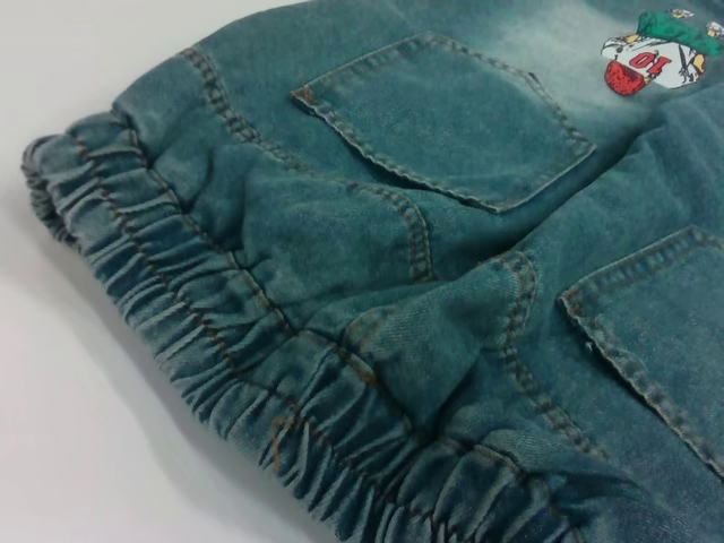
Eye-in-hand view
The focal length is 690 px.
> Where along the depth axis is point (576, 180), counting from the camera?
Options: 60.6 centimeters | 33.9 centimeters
33.9 centimeters
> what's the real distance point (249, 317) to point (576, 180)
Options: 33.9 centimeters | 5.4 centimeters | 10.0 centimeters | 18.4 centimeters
18.4 centimeters
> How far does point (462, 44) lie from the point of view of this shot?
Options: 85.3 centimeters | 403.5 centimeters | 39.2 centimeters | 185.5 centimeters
39.2 centimeters
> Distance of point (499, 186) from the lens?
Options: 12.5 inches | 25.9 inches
12.5 inches
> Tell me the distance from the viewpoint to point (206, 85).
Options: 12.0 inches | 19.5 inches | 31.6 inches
12.0 inches
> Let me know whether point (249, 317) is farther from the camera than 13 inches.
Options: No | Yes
No
